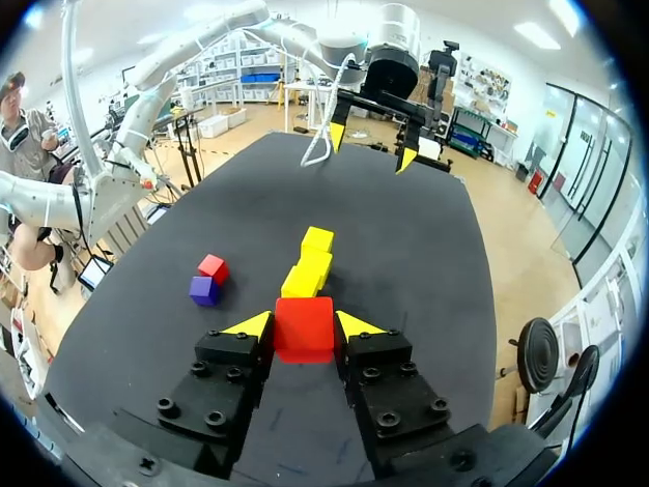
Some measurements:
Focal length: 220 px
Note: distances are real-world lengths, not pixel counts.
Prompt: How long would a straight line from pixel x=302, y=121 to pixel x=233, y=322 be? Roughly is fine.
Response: 3401 mm

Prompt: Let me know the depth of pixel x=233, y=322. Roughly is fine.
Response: 256 mm

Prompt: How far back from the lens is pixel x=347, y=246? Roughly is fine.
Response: 367 mm

